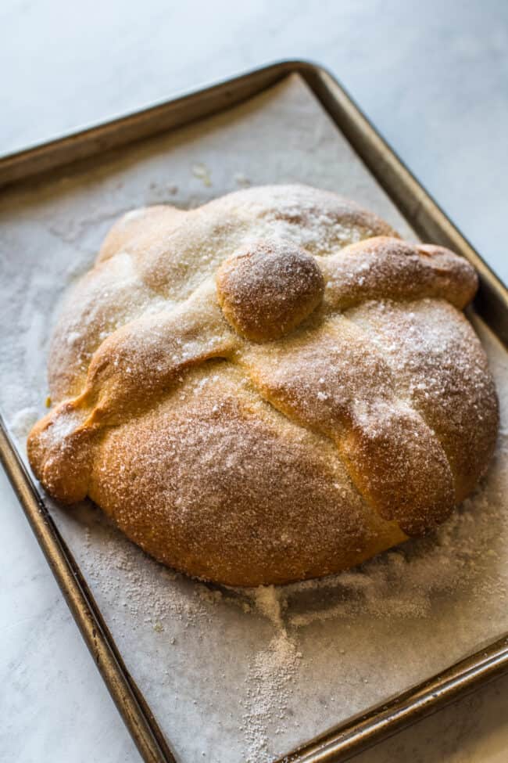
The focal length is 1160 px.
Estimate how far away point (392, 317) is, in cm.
65.4
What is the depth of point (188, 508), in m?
0.61
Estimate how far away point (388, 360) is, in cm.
63.2
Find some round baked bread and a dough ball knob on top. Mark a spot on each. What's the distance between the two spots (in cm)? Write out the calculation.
Round baked bread: at (266, 385), depth ≈ 61.5 cm
Dough ball knob on top: at (269, 289), depth ≈ 62.4 cm
Difference across the image ≈ 5.1 cm
Depth difference = 62.4 - 61.5 = 0.9 cm
Distance = √(difference across the image² + depth difference²) = √(5.1² + 0.9²) = 5.2 cm
